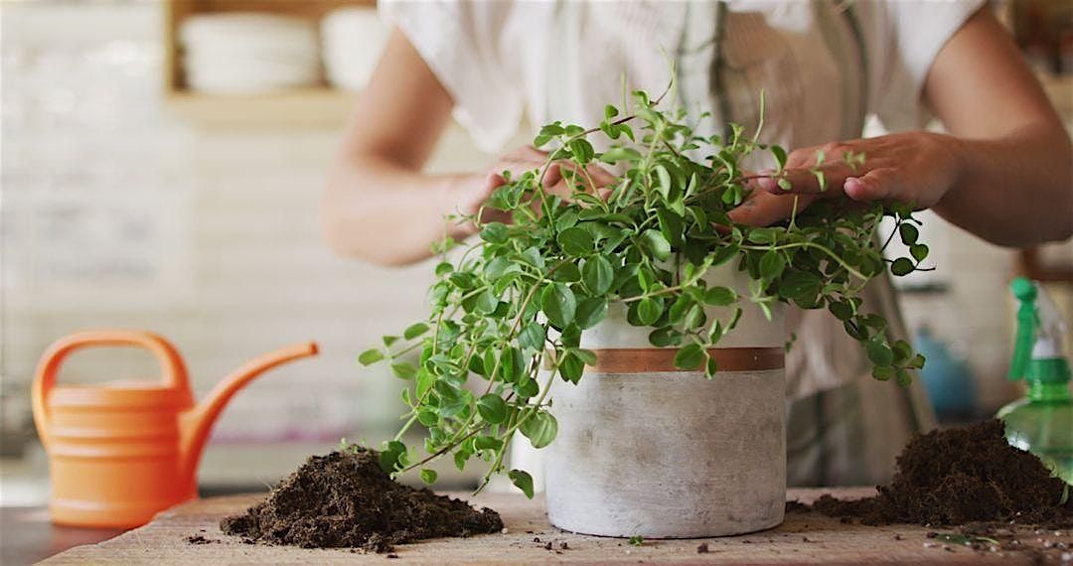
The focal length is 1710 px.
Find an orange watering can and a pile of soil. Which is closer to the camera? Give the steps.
Orange watering can: at (129, 431), depth ≈ 137.4 cm
Pile of soil: at (356, 508), depth ≈ 113.1 cm
Comparison: 113.1 < 137.4
Answer: pile of soil
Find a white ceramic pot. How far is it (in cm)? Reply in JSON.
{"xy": [673, 434], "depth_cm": 110.6}
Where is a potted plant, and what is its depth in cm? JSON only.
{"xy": [639, 332], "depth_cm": 110.7}
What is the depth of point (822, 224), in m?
1.15
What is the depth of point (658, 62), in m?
1.65
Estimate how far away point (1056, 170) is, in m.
1.53
